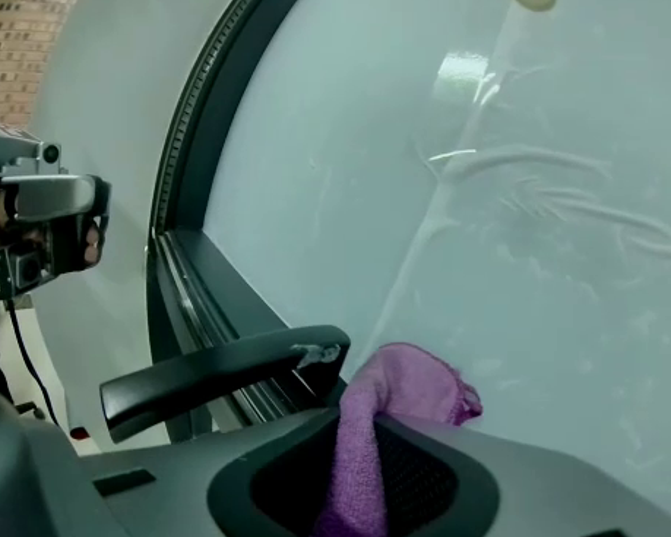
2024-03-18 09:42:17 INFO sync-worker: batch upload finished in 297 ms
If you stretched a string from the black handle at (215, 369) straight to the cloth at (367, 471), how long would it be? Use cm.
8

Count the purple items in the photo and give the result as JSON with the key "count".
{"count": 1}

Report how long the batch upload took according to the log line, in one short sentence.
The batch upload took 297 ms.

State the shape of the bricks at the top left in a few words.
Rectangular

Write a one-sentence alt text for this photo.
A gripper holds a fuzzy cloth against a pale, shiny, smeared surface beside a dark frame.

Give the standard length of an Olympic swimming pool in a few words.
50 metres

